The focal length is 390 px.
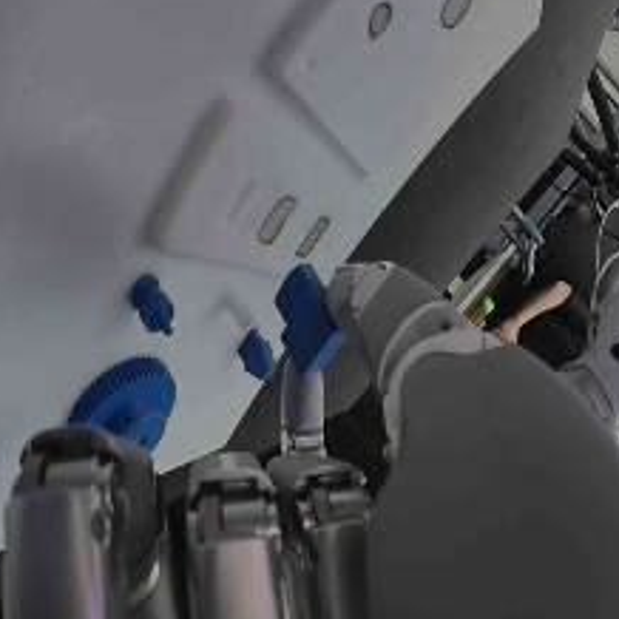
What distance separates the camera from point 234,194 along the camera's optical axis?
15.7 cm

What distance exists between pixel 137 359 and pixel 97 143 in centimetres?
9.6

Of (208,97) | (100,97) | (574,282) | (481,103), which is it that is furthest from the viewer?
(574,282)

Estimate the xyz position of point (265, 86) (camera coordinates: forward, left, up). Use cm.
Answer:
(13.8, 1.8, 6.6)

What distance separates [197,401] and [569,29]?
403mm

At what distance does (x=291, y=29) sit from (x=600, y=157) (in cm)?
83.1

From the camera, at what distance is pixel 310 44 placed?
13.1cm

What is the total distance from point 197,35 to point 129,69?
22mm

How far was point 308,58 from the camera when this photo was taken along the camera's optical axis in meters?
0.135

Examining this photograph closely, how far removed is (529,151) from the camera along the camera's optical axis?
452mm

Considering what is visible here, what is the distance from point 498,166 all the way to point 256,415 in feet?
1.158

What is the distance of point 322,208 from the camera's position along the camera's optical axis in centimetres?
21.1

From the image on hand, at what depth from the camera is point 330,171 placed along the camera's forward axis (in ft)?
0.654

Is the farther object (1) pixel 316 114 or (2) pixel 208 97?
(1) pixel 316 114

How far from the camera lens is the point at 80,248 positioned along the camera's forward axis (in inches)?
4.83

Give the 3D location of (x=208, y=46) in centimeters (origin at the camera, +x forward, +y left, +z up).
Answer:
(11.3, 3.3, 6.6)

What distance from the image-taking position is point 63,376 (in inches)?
5.81

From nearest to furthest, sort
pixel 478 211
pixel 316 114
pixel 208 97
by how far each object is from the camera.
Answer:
pixel 208 97
pixel 316 114
pixel 478 211

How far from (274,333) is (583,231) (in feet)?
5.101

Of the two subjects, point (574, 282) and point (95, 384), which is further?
point (574, 282)

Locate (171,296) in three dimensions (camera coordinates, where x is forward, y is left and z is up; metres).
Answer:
(0.176, 0.064, 0.006)

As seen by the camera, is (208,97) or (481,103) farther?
(481,103)

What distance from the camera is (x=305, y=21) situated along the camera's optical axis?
127 millimetres
